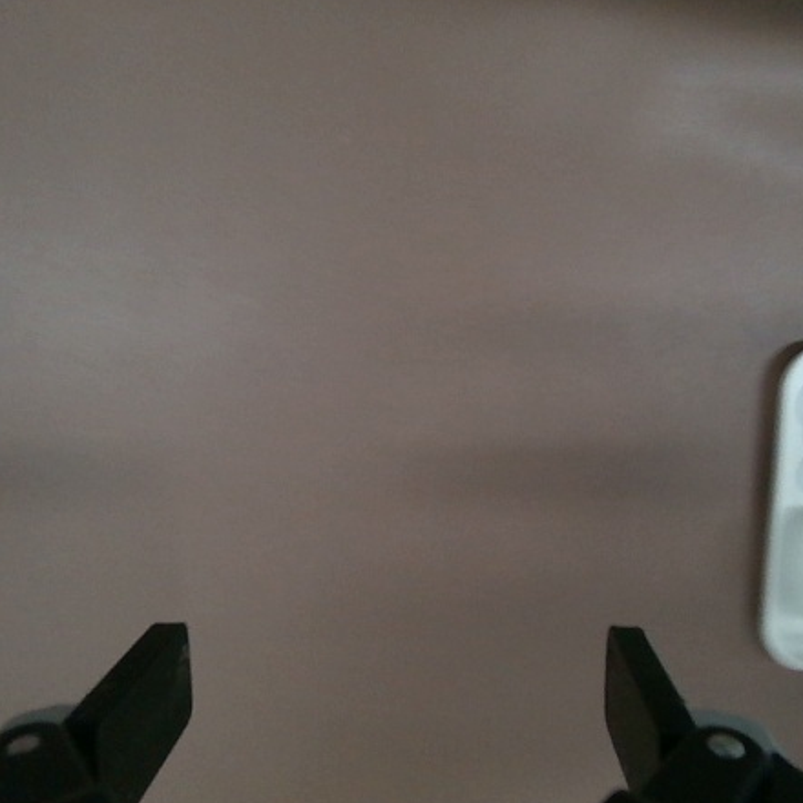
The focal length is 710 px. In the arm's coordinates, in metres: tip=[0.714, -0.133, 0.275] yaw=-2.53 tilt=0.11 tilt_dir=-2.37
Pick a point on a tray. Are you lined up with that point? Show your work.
Tray: at (789, 497)
Going straight down, the gripper lands at: (377, 466)
Error right in the picture: about 0.273 m
Error up in the picture: about -0.031 m
Picture right, in the arm's axes = (cos(yaw), sin(yaw)) = (cos(-2.53), sin(-2.53)) = (-0.819, -0.574)
Picture up, in the arm's axes = (-sin(yaw), cos(yaw)) = (0.574, -0.819)
Move = error right * picture right + error up * picture up = 0.273 * (-0.819, -0.574) + (-0.031) * (0.574, -0.819) = (-0.241, -0.131) m
Target = tip + move = (0.714, -0.133) + (-0.241, -0.131) = (0.473, -0.264) m
Distance to move = sqrt((-0.241)^2 + (-0.131)^2) = 0.274 m
Lined up (within 0.02 m)? 0.274 >= 0.02, so no
